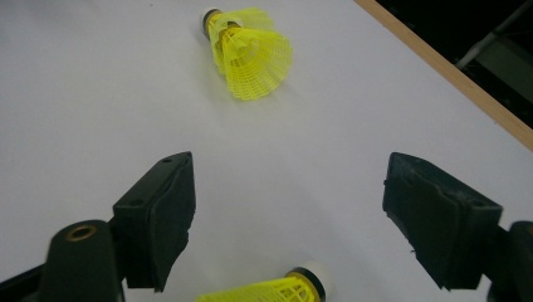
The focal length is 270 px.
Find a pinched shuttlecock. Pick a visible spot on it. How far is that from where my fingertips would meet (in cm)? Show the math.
Where the fingertips would meet: pixel (287, 171), depth ≈ 11.2 cm
Pinched shuttlecock: pixel (252, 50), depth ≈ 24.9 cm
Forward = object depth - fingertip depth = 24.9 - 11.2 = 13.7 cm
Right of the fingertips ≈ -2.1 cm
Down from the fingertips ≈ -10.0 cm
Distance = √(forward² + right² + down²) = √(13.7² + (-2.1)² + (-10.0)²) = 17.1 cm
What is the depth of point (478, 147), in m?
0.310
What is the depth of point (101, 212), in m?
0.170
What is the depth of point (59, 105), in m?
0.200
